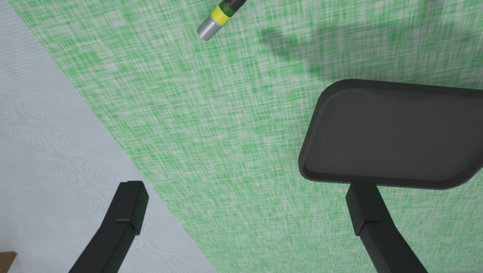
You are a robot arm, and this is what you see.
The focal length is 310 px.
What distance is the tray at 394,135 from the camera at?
About 37.4 cm
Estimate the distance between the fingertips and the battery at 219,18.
About 17.6 cm
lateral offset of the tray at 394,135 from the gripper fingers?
18.3 cm to the right
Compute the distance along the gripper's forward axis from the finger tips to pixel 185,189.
About 18.5 cm
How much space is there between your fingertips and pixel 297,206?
About 37.8 cm
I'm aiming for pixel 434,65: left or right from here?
Right
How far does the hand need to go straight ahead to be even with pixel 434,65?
About 18.6 cm
